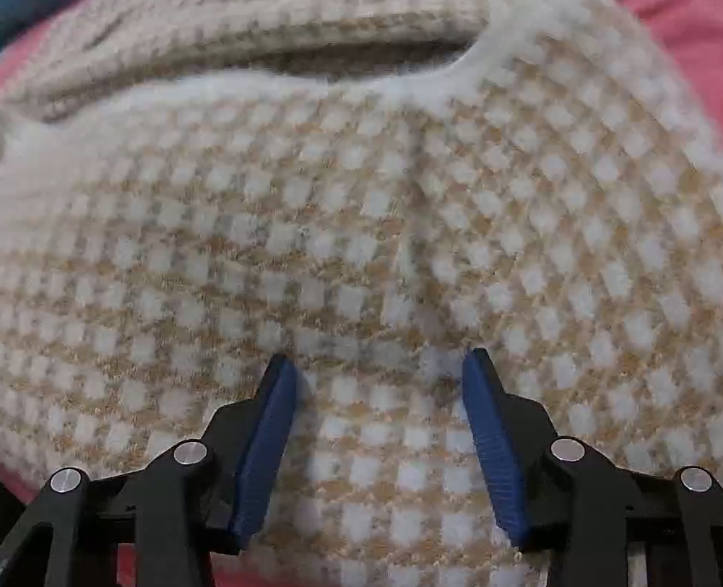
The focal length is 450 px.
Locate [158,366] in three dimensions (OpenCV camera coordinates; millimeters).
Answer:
(-54, 20, 109)

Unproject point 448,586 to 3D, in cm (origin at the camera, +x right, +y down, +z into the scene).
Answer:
(1.8, 6.6, 8.4)

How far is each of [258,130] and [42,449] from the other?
116mm

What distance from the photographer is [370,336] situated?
0.114 metres

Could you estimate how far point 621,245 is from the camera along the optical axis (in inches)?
3.67

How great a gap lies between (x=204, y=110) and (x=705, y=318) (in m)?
0.155

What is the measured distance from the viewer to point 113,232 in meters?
0.116

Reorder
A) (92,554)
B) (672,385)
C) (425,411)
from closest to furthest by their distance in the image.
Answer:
(92,554) < (672,385) < (425,411)

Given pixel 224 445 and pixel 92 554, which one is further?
pixel 224 445

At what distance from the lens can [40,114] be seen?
7.35 inches

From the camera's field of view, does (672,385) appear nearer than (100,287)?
Yes

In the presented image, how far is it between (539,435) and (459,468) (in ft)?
0.082

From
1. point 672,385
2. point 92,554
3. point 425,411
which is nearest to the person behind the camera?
point 92,554

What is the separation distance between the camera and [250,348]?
4.48 inches

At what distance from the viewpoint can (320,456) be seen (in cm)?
10.2

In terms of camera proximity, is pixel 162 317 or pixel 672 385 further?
pixel 162 317

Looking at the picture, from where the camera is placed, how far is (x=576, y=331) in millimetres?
98

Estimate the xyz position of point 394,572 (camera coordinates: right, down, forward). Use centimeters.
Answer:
(0.6, 6.3, 8.7)

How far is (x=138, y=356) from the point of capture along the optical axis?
0.109m

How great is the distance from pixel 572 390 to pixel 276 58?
15.4cm

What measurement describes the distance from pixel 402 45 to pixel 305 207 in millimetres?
79

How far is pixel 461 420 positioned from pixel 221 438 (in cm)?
5.6

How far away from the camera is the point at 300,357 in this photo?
0.114 meters
